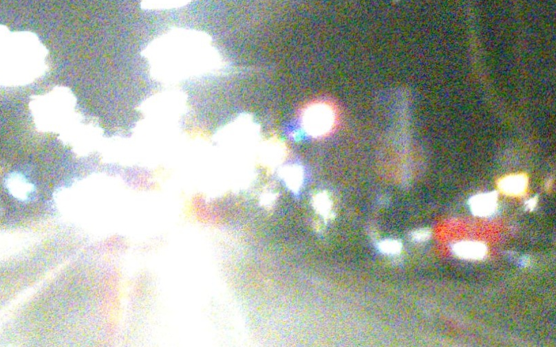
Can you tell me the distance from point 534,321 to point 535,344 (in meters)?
2.11

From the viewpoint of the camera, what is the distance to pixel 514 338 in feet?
83.5

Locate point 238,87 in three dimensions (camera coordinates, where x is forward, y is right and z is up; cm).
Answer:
(5561, -94, 201)

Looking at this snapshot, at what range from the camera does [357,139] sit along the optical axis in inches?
2185

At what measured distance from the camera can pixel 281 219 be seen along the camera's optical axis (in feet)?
182

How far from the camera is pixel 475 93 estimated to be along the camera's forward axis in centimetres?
5561

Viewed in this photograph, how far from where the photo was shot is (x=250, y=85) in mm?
55471

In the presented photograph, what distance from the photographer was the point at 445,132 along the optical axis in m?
58.2

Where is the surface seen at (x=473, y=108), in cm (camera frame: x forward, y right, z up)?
(5548, 458, 152)

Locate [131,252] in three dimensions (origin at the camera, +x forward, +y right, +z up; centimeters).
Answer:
(6831, -423, -228)

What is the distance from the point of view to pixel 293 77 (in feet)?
182

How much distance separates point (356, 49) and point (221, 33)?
3.20m

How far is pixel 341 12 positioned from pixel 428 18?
2.03m

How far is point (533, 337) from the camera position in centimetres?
2365

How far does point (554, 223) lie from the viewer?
102ft

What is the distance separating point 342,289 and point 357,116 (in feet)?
13.3
